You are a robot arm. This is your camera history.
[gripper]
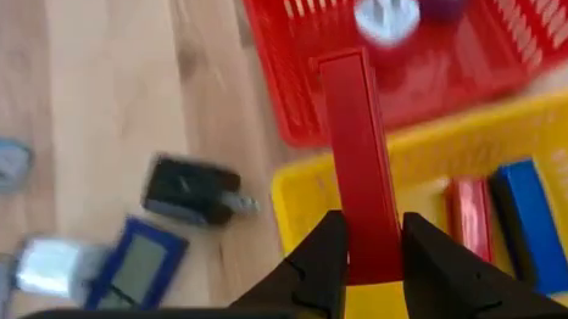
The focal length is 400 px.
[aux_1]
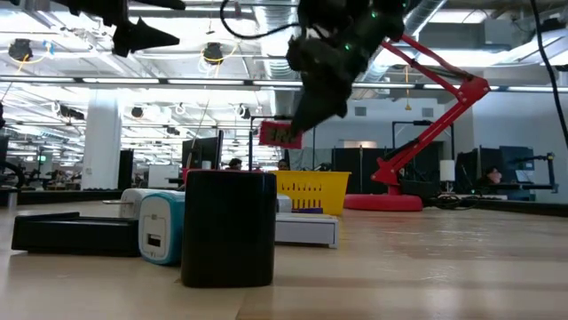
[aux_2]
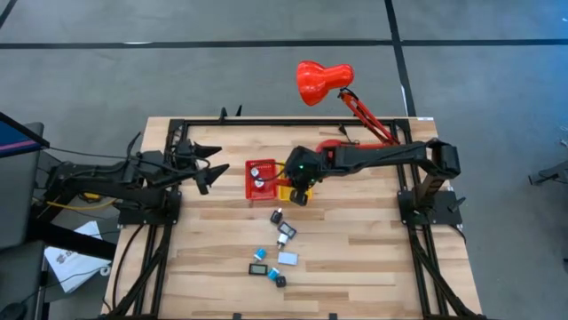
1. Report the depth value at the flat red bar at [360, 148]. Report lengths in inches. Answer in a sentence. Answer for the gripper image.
The distance between the camera and the flat red bar at [360, 148] comes out to 3.9 in.
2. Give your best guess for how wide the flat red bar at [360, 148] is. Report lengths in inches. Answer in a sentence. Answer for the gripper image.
Width-wise, the flat red bar at [360, 148] comes in at 0.5 in.
